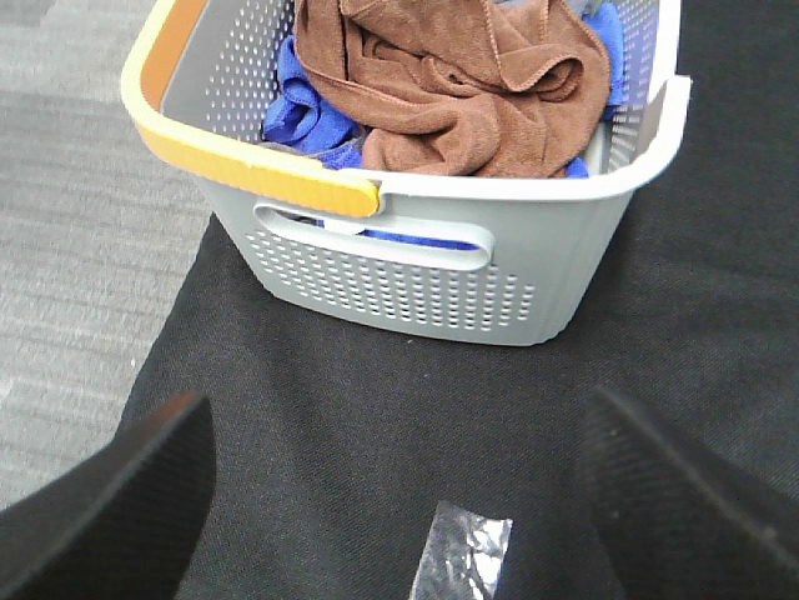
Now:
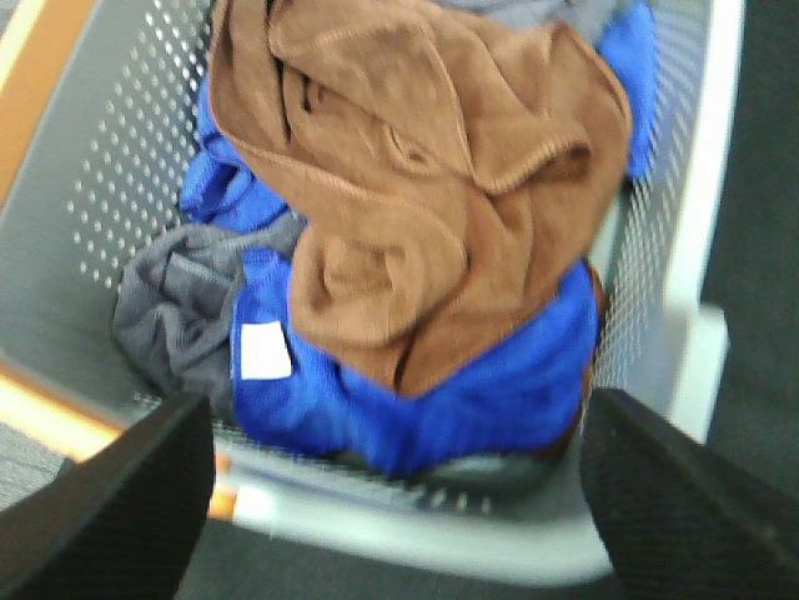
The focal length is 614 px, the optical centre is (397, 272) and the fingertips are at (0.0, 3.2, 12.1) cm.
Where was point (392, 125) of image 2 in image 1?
[436, 54]
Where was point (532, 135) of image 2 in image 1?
[541, 55]
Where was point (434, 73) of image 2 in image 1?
[471, 7]
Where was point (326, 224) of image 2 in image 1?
[387, 126]
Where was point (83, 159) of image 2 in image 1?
[210, 74]
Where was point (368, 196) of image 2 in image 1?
[419, 105]
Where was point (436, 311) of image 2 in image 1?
[478, 170]
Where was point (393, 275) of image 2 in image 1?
[443, 150]
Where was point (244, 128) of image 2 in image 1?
[317, 71]
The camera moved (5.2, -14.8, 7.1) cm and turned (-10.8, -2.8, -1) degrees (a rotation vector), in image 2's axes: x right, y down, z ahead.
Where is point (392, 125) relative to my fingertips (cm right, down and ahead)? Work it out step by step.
Match in image 1: (436, 54)
Lens distortion: small
With the camera's turn undone = (436, 54) rotated by (10.8, 2.8, 1) degrees = (477, -88)
Disparity in y = -88 - 125 = -213 px
Pixels from centre = -88 - 272 = -360 px
Depth = (focal length × move down - pixels from centre × move ahead) / disparity = (614 × (-14.8) - (-360) × 7.1) / (-213) = (-9087.2 - (-2556)) / (-213) = -6531.2 / (-213) = 30.7 cm
Right of the camera = (x - centre x) × depth / focal length = (392 - 397) × 30.7 / 614 = -0.2 cm
Down from the camera = (y - centre y) × depth / focal length = (125 - 272) × 30.7 / 614 = -7.3 cm
Offset = (right, down, depth) - fingertips = (-0.2, -7.3, 30.7) - (0.0, 3.2, 12.1) = (-0.2, -10.5, 18.6) cm
Between the fingers? no
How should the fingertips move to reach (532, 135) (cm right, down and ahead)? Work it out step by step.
Match in image 1: (541, 55)
Lens distortion: small
With the camera's turn undone = (541, 55) rotated by (10.8, 2.8, 1) degrees = (593, -87)
Disparity in y = -87 - 135 = -222 px
Pixels from centre = -87 - 272 = -359 px
Depth = (focal length × move down - pixels from centre × move ahead) / disparity = (614 × (-14.8) - (-359) × 7.1) / (-222) = (-9087.2 - (-2548.9)) / (-222) = -6538.3 / (-222) = 29.5 cm
Right of the camera = (x - centre x) × depth / focal length = (532 - 397) × 29.5 / 614 = 6.5 cm
Down from the camera = (y - centre y) × depth / focal length = (135 - 272) × 29.5 / 614 = -6.6 cm
Offset = (right, down, depth) - fingertips = (6.5, -6.6, 29.5) - (0.0, 3.2, 12.1) = (6.5, -9.8, 17.4) cm
Between the fingers? no
